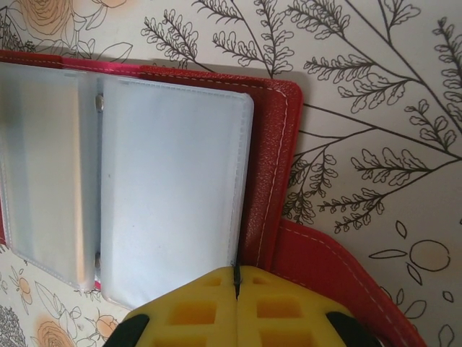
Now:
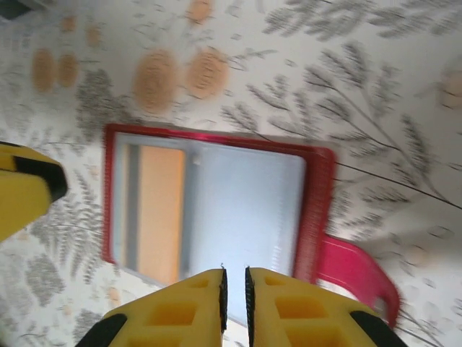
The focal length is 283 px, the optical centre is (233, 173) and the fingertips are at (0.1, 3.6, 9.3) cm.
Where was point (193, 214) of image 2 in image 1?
[101, 183]
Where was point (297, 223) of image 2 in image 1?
[239, 197]
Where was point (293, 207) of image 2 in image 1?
[234, 173]
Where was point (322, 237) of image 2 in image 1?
[279, 221]
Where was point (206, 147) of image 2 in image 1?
[117, 83]
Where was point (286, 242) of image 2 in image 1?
[225, 226]
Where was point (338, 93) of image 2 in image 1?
out of view
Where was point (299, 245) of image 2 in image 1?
[243, 230]
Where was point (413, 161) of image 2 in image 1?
[447, 103]
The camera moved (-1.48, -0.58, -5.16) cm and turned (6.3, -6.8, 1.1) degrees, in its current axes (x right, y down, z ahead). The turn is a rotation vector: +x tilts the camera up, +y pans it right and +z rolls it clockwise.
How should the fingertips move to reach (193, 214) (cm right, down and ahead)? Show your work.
Match in image 1: (101, 183)
Lens distortion: small
Corrected for the turn = (101, 183) rotated by (-6.3, 6.8, -1.1) degrees = (139, 215)
Shift in x = 139 - 193 = -54 px
Pixels from centre = 139 - 233 = -94 px
Depth = (focal length * move right - pixels from centre * move ahead) / shift = (283 * (-1.48) - (-94) * (-5.16)) / (-54) = (-418.84 - 485.04) / (-54) = -903.88 / (-54) = 16.7 cm
Right of the camera = (x - centre x) * depth / focal length = (193 - 233) * 16.7 / 283 = -2.4 cm
Down from the camera = (y - centre y) * depth / focal length = (214 - 173) * 16.7 / 283 = 2.4 cm
Offset = (right, down, depth) - fingertips = (-2.4, 2.4, 16.7) - (0.1, 3.6, 9.3) = (-2.5, -1.2, 7.4) cm
Would the fingertips close on that exact spot? no
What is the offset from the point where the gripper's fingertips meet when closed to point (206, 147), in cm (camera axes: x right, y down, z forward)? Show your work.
Match in image 1: (117, 83)
Lens distortion: small
Corrected for the turn = (117, 83) rotated by (-6.3, 6.8, -1.1) degrees = (156, 121)
Shift in x = 156 - 206 = -50 px
Pixels from centre = 156 - 233 = -77 px
Depth = (focal length * move right - pixels from centre * move ahead) / shift = (283 * (-1.48) - (-77) * (-5.16)) / (-50) = (-418.84 - 397.32) / (-50) = -816.16 / (-50) = 16.3 cm
Right of the camera = (x - centre x) * depth / focal length = (206 - 233) * 16.3 / 283 = -1.6 cm
Down from the camera = (y - centre y) * depth / focal length = (147 - 173) * 16.3 / 283 = -1.5 cm
Offset = (right, down, depth) - fingertips = (-1.6, -1.5, 16.3) - (0.1, 3.6, 9.3) = (-1.7, -5.1, 7.0) cm
Would the fingertips close on that exact spot? no
